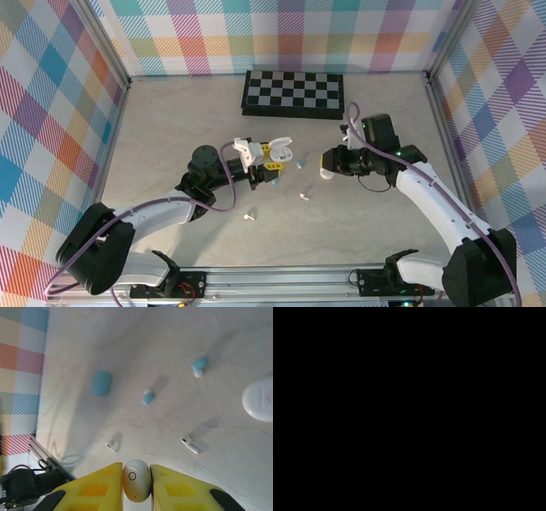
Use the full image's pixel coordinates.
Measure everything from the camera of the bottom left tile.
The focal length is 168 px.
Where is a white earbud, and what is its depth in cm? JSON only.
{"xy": [136, 484], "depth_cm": 7.9}
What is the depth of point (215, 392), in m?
0.227
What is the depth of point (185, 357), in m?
0.258
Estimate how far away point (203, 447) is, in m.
0.237
